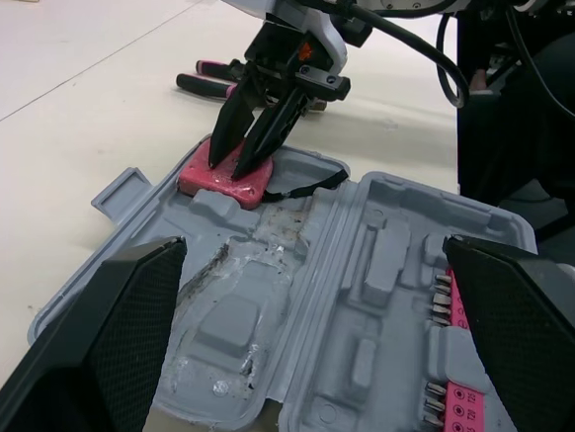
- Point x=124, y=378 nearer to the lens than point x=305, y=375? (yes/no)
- yes
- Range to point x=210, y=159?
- 27.8 cm
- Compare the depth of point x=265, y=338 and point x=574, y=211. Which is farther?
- point x=574, y=211
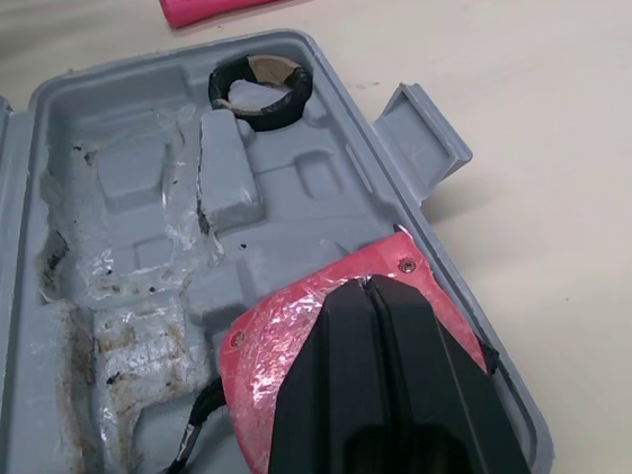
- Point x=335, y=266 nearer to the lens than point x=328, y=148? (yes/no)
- yes
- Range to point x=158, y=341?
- 13.6 cm
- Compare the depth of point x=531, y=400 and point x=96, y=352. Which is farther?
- point x=96, y=352
